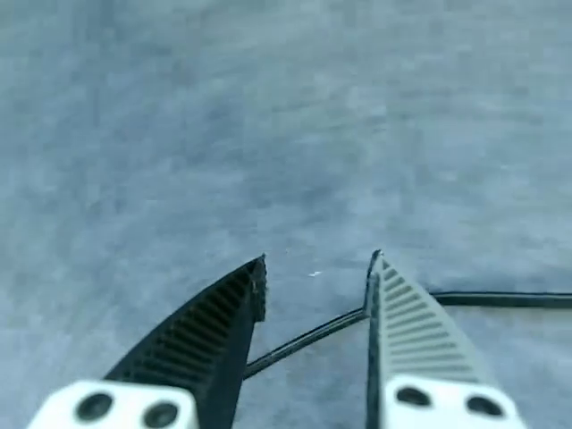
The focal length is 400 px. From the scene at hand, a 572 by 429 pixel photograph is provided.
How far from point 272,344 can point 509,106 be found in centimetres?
14.0

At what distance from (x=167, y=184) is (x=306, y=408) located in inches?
4.87

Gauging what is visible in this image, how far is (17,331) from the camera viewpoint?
227mm

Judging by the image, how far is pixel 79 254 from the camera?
20.8cm

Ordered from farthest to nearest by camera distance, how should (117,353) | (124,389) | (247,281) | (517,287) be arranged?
1. (117,353)
2. (517,287)
3. (247,281)
4. (124,389)

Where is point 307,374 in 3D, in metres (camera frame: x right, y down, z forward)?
(0.010, 0.073, 0.188)

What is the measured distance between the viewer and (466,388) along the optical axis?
0.255 feet

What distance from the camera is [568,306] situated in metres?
0.155

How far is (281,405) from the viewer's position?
0.191 metres

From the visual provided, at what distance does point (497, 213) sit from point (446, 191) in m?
0.021

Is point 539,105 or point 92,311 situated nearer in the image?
point 539,105

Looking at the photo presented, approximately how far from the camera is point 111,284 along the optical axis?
0.207 metres

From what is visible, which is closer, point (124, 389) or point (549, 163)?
point (124, 389)

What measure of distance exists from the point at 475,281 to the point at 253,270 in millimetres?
95

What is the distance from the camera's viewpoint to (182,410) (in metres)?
0.073

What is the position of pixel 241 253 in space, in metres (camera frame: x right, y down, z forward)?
(-0.020, 0.017, 0.186)

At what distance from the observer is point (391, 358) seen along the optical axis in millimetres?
88
